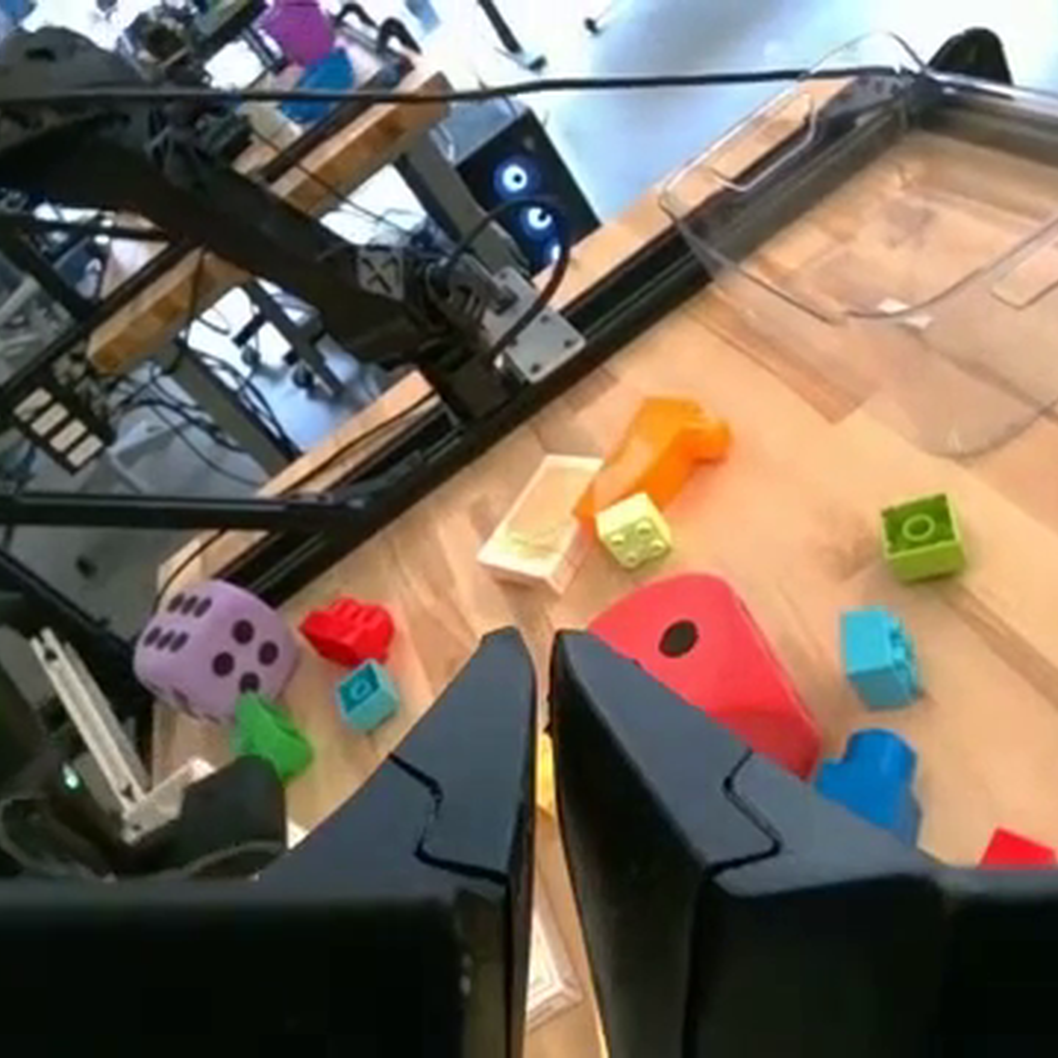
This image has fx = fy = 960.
1. Bucketing x into two bins where bin 0 is the left half, which does the light blue block seen at (877, 648) fall in, column 1 or column 0?
Column 1.
2. Would it be false to say the purple die seen at (218, 650) is to the right of the light blue block seen at (877, 648) from the camera's view?
Yes.
3. If the purple die seen at (218, 650) were moved to the other side of the orange block seen at (677, 439), which way would it travel in the picture, right or left?
Right.
4. If only a small saucer is free to put one down on, which would fit on it less easily, the light blue block seen at (877, 648) or the purple die seen at (218, 650)?
The purple die.
5. Is the arm more likely to bump nearby things while moving the light blue block seen at (877, 648) than while moving the purple die seen at (218, 650)?
No.
